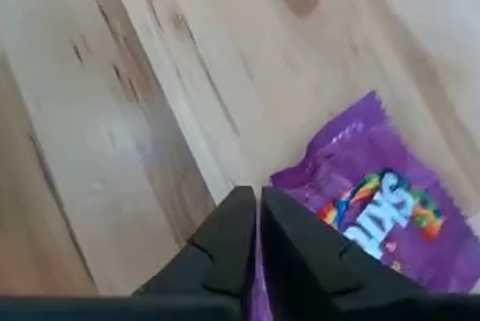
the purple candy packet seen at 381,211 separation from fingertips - 54 mm
